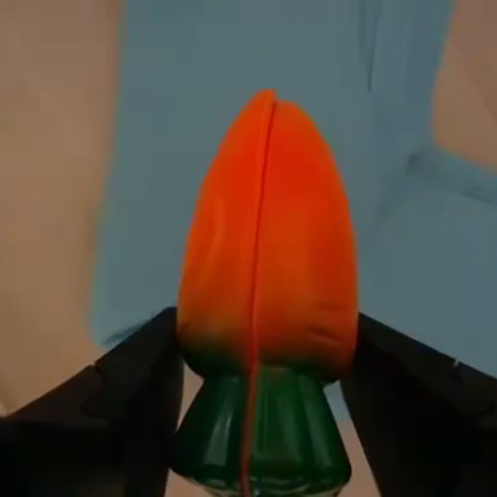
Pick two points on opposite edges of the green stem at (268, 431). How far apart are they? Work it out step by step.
Physical size ≈ 2.9 cm
Opposite edges: (178, 431), (337, 431)
Size in pixels = 337 - 178 = 159 px
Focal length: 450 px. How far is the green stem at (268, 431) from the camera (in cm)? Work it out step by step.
Distance from the camera = focal length * physical size / size in pixels = 450 * 2.9 / 159 = 8.2 cm
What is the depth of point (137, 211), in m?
0.173
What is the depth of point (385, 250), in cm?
17.6
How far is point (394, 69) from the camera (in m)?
0.174
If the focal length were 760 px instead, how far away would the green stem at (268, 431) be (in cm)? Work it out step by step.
Distance from the camera = focal length * physical size / size in pixels = 760 * 2.9 / 159 = 13.9 cm
